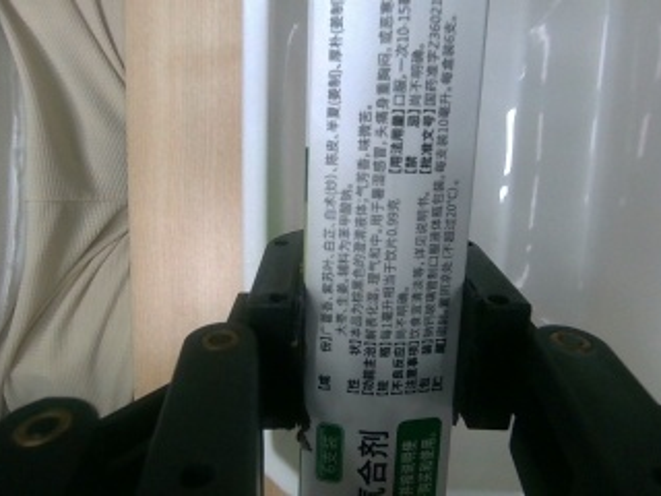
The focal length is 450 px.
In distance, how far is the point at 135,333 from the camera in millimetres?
278

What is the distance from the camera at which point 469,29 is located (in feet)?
0.237

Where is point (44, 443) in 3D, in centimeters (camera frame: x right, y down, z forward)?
(-3.5, 2.4, 5.4)

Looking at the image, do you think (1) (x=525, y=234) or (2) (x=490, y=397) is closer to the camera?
(2) (x=490, y=397)

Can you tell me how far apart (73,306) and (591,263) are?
0.339m

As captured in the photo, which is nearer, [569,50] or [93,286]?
[569,50]

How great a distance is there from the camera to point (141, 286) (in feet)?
0.896

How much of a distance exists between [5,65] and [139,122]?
0.346 feet

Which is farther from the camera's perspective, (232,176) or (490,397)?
(232,176)

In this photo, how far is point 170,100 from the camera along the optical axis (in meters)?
0.255

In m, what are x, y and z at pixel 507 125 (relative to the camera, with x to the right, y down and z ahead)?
(0.098, -0.068, 0.250)

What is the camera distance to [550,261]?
261 mm

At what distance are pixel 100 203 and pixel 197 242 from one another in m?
0.098

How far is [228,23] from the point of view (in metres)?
0.247

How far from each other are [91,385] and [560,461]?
1.125ft

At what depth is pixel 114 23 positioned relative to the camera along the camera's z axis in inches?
11.69

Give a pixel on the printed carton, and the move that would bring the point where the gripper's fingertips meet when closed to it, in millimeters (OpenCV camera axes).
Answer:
(393, 156), offset (4, -22, -37)

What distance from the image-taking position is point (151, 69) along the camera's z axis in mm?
252
